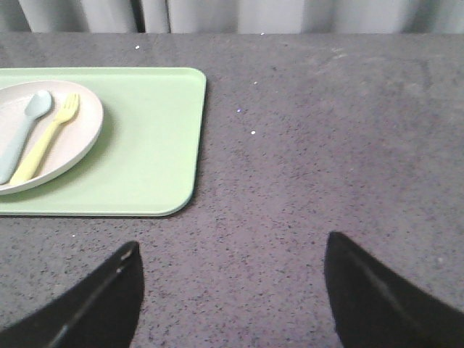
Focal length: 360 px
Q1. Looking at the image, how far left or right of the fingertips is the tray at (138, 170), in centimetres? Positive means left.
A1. 11.1

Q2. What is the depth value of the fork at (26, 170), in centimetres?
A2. 40.7

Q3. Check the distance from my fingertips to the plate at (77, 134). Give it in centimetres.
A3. 39.8

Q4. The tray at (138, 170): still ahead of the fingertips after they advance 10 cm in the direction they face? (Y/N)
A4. Y

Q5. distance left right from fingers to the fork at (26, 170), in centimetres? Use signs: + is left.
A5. 23.5

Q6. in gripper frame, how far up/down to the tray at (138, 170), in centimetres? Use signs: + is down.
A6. 7.9

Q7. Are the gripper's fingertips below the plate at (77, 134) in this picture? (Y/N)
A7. Y

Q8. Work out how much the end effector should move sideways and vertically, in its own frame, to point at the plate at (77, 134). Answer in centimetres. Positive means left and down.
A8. 19.8, 5.2

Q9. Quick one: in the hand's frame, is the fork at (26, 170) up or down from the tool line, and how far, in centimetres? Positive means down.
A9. 7.7

